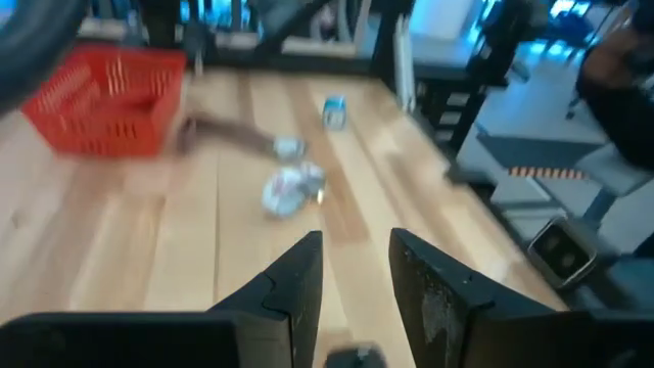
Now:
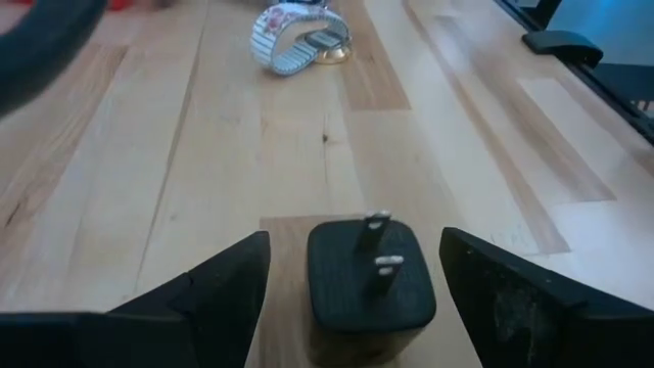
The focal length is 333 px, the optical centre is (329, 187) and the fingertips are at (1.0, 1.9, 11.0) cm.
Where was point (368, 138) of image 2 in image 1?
[346, 269]
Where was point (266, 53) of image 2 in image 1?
[272, 205]
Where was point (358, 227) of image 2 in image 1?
[352, 356]
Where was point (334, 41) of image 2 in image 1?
[316, 187]
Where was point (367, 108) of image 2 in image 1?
[343, 243]
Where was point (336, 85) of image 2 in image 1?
[320, 224]
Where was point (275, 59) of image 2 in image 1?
[278, 208]
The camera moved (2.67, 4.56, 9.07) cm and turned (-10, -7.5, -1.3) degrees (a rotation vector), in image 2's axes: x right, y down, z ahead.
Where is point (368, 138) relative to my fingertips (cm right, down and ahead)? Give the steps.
Same point in image 1: (346, 269)
Lens distortion: small
With the camera's turn undone = (346, 269) rotated by (10, 7.5, 1.3) degrees = (388, 211)
Disparity in y = 211 - 138 = 73 px
Pixels from centre = 211 - 187 = 24 px
Depth = (focal length · move down - pixels from centre · move ahead) / disparity = (333 · 4.56 - 24 · 9.07) / 73 = (1518.48 - 217.68) / 73 = 1300.8 / 73 = 17.8 cm
Right of the camera = (x - centre x) · depth / focal length = (368 - 329) · 17.8 / 333 = 2.1 cm
Down from the camera = (y - centre y) · depth / focal length = (138 - 187) · 17.8 / 333 = -2.6 cm
From the fingertips = (right, down, depth) - fingertips = (2.1, -2.6, 17.8) - (1.0, 1.9, 11.0) = (1.1, -4.5, 6.8) cm
Would the fingertips close on that exact spot? no
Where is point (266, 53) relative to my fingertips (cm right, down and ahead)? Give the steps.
Same point in image 1: (272, 205)
Lens distortion: small
With the camera's turn undone = (272, 205) rotated by (10, 7.5, 1.3) degrees = (316, 146)
Disparity in y = 146 - 53 = 93 px
Pixels from centre = 146 - 187 = -41 px
Depth = (focal length · move down - pixels from centre · move ahead) / disparity = (333 · 4.56 - (-41) · 9.07) / 93 = (1518.48 - (-371.87)) / 93 = 1890.35 / 93 = 20.3 cm
Right of the camera = (x - centre x) · depth / focal length = (266 - 329) · 20.3 / 333 = -3.8 cm
Down from the camera = (y - centre y) · depth / focal length = (53 - 187) · 20.3 / 333 = -8.2 cm
From the fingertips = (right, down, depth) - fingertips = (-3.8, -8.2, 20.3) - (1.0, 1.9, 11.0) = (-4.8, -10.1, 9.3) cm
Would the fingertips close on that exact spot? no
